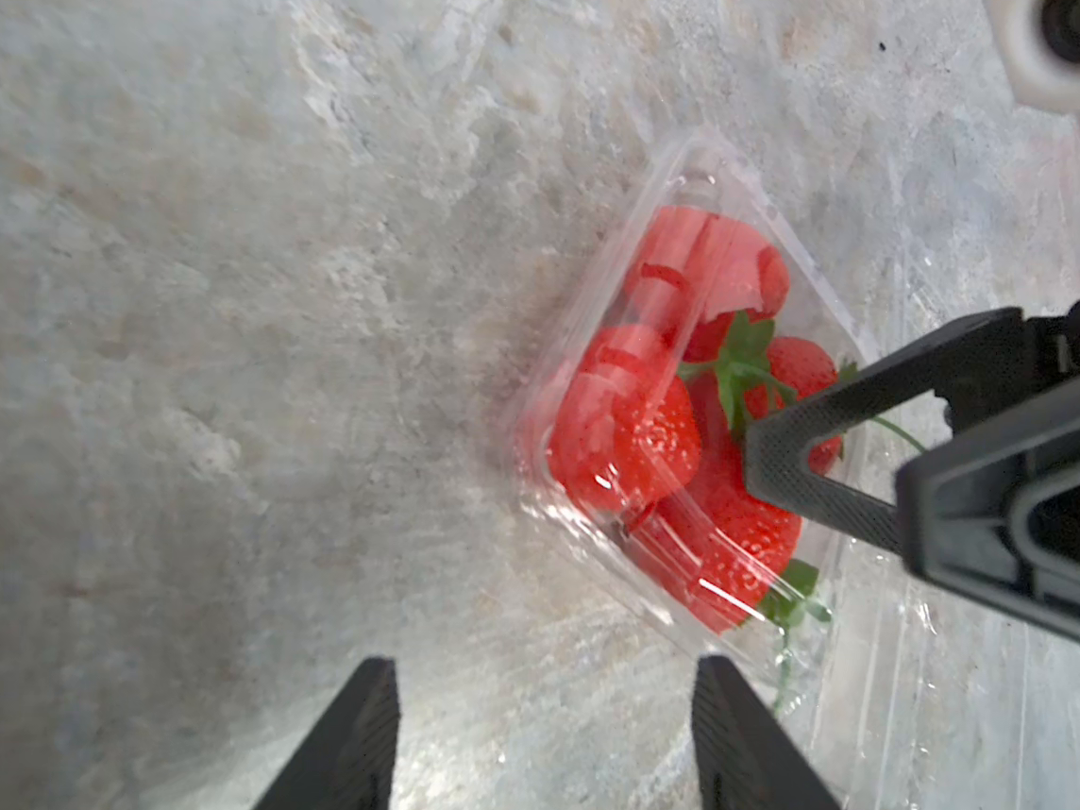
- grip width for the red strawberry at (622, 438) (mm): 33
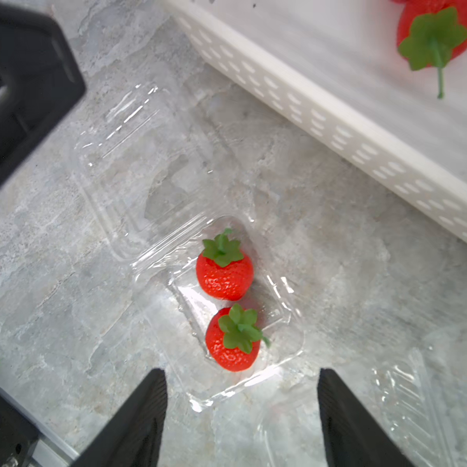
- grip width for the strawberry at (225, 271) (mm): 38
